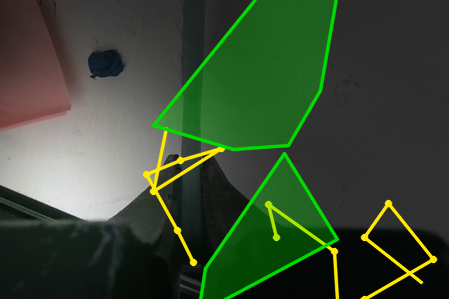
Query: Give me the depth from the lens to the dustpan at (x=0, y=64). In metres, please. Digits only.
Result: 0.380
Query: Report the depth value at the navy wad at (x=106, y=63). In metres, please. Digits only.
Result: 0.345
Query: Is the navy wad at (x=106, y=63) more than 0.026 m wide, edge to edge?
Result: Yes
